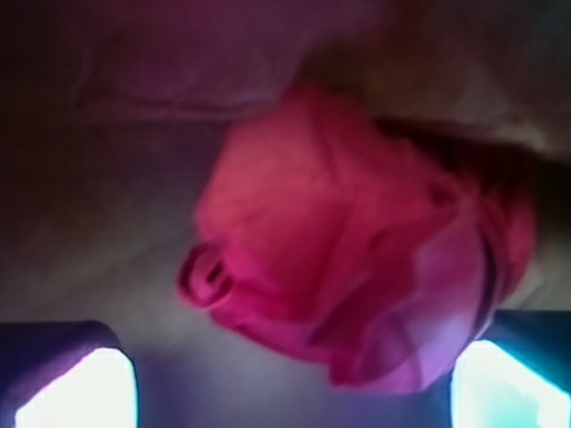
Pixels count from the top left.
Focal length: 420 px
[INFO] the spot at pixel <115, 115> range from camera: 83 mm.
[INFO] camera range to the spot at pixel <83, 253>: 85 mm.
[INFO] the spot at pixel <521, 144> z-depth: 82 mm.
